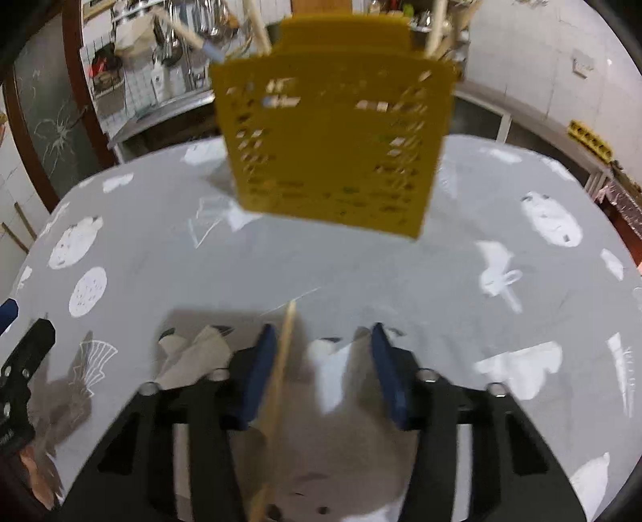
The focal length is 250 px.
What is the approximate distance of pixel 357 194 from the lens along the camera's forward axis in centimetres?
16.5

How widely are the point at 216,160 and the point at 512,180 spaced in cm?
37.3

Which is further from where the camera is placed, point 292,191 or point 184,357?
point 292,191

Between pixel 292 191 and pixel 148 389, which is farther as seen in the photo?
pixel 292 191

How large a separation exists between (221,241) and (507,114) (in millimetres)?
1244

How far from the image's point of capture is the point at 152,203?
0.23 m

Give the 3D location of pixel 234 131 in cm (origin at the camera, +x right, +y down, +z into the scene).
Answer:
(-6.1, -9.3, 14.8)

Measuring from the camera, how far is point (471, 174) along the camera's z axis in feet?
0.76

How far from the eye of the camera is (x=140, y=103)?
851 mm

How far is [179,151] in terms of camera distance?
0.982 feet

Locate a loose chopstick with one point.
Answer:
(281, 361)

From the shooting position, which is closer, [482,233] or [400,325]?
[400,325]

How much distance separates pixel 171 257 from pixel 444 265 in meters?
0.21

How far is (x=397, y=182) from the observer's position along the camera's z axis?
0.15m

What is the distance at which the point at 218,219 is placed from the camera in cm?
19.8

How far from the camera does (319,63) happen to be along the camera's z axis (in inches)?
4.02

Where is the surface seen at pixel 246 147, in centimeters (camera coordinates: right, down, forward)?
(-5.3, -8.3, 15.7)

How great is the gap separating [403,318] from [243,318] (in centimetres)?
9.5
